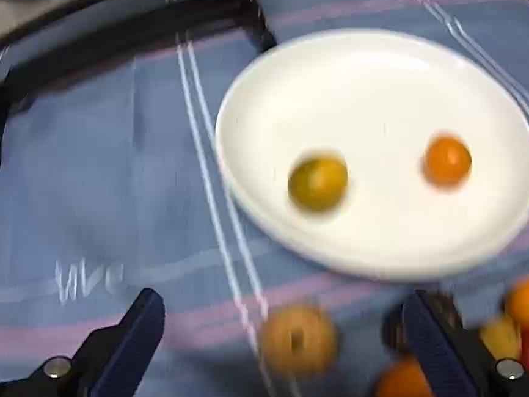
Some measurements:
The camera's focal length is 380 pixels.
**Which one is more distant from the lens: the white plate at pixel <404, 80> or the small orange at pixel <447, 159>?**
The white plate is more distant.

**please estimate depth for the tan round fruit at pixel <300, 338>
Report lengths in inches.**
Around 7.6 inches.

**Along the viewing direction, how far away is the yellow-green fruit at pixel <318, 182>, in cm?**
23.5 centimetres, roughly.

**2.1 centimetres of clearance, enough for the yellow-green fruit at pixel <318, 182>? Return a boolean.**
False

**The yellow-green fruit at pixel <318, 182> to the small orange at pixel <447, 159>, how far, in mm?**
Roughly 99 millimetres in a straight line.

